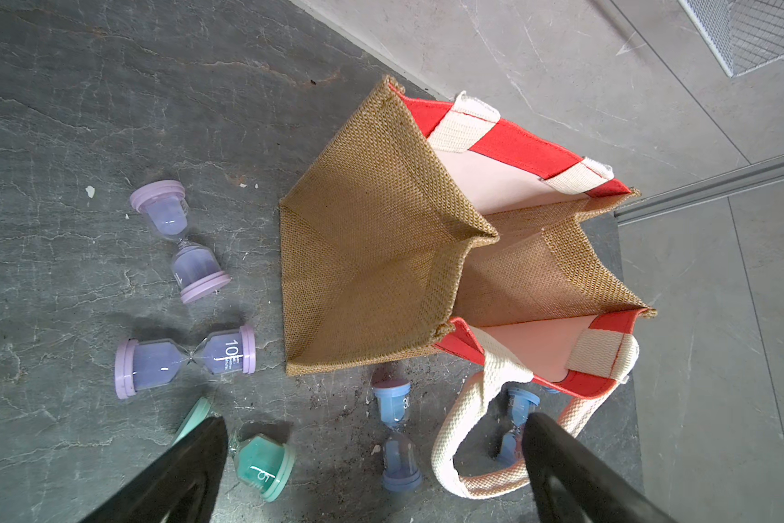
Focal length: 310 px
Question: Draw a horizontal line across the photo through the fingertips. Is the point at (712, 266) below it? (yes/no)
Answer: no

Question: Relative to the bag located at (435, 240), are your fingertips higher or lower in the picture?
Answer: lower

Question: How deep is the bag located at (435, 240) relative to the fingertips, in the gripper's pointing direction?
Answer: 4.5 in

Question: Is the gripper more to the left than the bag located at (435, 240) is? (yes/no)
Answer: yes

